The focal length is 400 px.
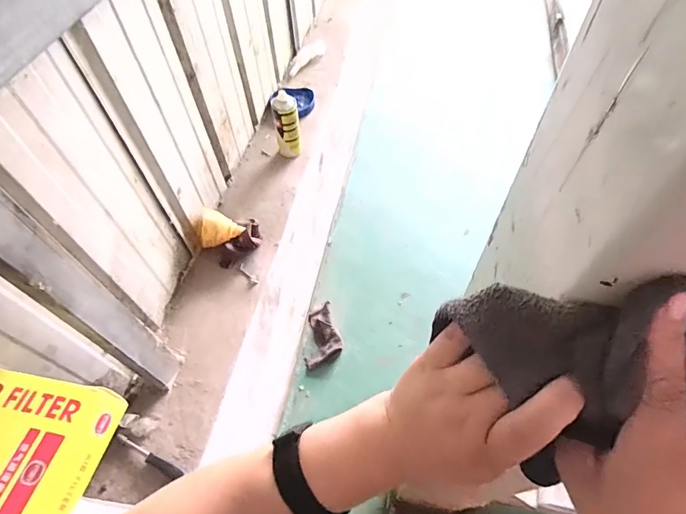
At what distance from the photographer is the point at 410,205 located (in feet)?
8.181

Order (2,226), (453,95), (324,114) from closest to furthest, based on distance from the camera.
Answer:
(2,226), (324,114), (453,95)

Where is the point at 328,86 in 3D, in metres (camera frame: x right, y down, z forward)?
(-0.046, -0.524, 1.247)

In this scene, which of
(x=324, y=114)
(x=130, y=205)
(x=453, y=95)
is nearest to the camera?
(x=130, y=205)

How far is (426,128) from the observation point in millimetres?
2367

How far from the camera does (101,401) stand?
447 millimetres

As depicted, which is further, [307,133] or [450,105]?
[450,105]

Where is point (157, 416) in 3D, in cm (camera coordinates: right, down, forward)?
(-34.4, 29.6, 74.8)

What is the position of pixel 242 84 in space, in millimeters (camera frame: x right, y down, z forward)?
(-254, -436, 1020)

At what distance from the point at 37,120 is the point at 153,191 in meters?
0.260

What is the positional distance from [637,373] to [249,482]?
24.6 centimetres

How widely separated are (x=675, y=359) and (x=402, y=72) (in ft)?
7.999

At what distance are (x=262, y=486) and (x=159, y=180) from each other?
643 mm

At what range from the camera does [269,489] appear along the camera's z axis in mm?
283

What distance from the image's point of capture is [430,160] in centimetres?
245.6

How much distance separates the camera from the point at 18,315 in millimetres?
509

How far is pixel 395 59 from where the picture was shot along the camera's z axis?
2330 mm

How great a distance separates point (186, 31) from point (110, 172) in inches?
12.88

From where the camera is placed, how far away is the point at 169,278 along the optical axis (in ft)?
2.808

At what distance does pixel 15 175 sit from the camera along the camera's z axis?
18.83 inches

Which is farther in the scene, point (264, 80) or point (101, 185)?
point (264, 80)

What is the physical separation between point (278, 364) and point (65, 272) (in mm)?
762

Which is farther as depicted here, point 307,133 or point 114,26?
point 307,133
